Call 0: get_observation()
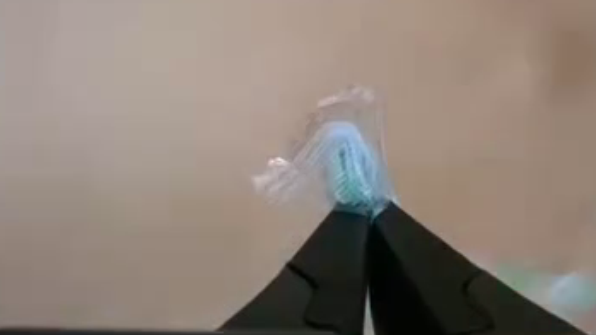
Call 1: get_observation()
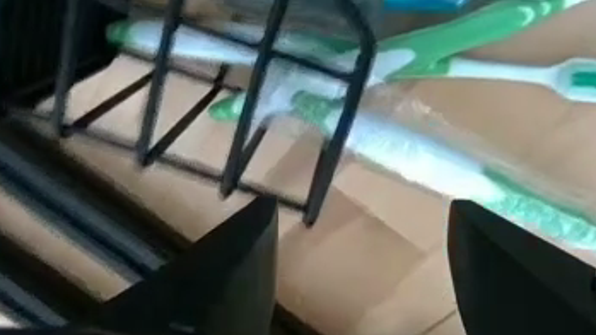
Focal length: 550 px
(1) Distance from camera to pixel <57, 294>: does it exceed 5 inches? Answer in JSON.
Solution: {"estimate": true}
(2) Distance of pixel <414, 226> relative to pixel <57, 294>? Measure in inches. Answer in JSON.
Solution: {"estimate_in": 6.1}
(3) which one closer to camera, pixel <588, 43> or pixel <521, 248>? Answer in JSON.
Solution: {"estimate": "pixel <521, 248>"}
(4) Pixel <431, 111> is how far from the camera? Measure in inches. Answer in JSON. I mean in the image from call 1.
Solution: {"estimate_in": 7.7}
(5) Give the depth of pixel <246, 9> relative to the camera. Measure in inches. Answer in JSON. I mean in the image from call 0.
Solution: {"estimate_in": 7.5}
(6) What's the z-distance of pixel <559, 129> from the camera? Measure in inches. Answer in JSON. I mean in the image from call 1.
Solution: {"estimate_in": 7.5}
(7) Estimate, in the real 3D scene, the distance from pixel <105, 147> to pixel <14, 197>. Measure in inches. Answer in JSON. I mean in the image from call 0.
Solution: {"estimate_in": 1.1}
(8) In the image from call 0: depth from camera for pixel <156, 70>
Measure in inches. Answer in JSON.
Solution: {"estimate_in": 6.6}
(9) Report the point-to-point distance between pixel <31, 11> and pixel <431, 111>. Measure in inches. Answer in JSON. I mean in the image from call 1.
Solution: {"estimate_in": 5.1}
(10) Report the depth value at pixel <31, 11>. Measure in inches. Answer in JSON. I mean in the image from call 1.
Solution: {"estimate_in": 5.3}
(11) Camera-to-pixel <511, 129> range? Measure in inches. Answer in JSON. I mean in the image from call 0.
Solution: {"estimate_in": 12.3}
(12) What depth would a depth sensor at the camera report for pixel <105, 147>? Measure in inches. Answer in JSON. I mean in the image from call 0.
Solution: {"estimate_in": 6.2}
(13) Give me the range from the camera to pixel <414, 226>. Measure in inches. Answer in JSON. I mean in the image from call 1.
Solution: {"estimate_in": 8.5}
